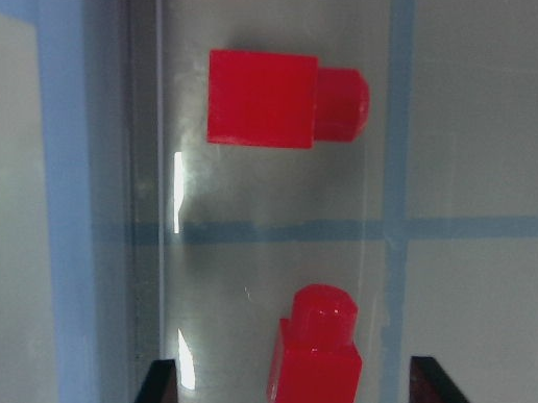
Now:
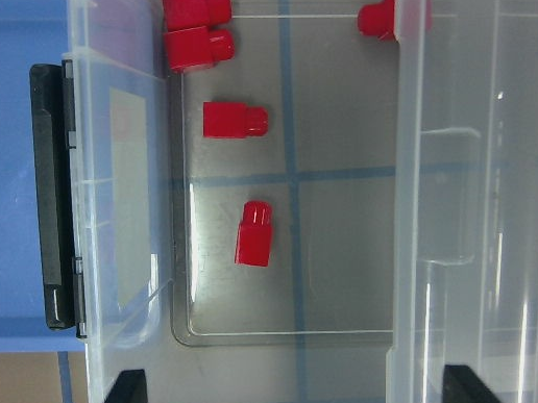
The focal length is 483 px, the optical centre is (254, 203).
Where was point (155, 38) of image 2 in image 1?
out of view
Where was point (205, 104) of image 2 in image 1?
[215, 55]
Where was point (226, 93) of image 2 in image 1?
[263, 31]
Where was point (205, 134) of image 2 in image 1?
[213, 132]
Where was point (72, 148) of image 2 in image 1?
out of view
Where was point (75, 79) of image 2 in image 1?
out of view
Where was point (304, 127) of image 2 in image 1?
[436, 120]
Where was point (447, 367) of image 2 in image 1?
on the gripper
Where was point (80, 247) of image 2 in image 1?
out of view
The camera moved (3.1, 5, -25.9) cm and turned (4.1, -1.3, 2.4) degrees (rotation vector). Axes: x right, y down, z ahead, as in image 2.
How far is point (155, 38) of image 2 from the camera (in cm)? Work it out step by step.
Match in image 1: out of view, so can't triangulate
Depth by eye ≈ 42.2 cm
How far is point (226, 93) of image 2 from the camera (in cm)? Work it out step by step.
Match in image 1: (263, 31)
Lens distortion: small
With the camera's turn undone = (263, 31) rotated by (-4.1, 1.3, -2.4) degrees = (267, 69)
Disparity in x = 267 - 226 = 41 px
Pixels from centre = 267 - 254 = 13 px
Depth = (focal length × move right - pixels from centre × move ahead) / disparity = (483 × 3.1 - 13 × (-25.9)) / 41 = (1497.3 - (-336.7)) / 41 = 1834 / 41 = 44.7 cm
